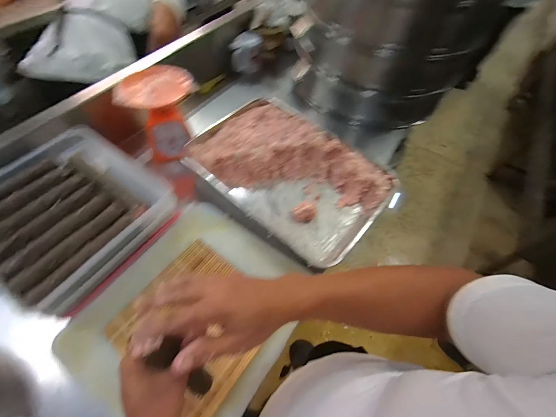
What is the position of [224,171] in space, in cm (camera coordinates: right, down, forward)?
(-13.9, -9.7, 68.7)

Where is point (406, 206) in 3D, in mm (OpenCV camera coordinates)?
(811, -16, 1681)

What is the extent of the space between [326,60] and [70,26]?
2.636 feet

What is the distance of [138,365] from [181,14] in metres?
1.185

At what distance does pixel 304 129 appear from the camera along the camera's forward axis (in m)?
0.705

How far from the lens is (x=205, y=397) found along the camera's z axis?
428 millimetres

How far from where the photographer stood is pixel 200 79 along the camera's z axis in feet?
3.752

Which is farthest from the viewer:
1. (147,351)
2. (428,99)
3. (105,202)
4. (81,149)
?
(428,99)

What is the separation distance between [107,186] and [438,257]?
168.5 cm

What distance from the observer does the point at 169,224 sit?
0.584 meters

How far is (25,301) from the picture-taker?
412mm

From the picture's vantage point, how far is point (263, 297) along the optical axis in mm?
304

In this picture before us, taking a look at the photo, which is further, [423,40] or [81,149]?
[423,40]

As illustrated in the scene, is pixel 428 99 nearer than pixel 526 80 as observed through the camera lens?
Yes

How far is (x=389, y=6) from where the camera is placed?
27.02 inches

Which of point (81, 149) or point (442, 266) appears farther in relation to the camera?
point (442, 266)

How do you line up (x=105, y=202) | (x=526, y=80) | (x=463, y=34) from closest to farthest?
(x=105, y=202)
(x=463, y=34)
(x=526, y=80)

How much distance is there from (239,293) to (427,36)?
34.31 inches

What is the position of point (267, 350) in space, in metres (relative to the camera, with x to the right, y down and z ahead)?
(-0.019, 0.260, 0.487)

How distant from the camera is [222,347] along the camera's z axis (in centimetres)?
27.5

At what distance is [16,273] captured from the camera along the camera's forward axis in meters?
0.433

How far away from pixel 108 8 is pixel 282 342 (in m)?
1.121

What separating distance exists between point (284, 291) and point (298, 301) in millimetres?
20
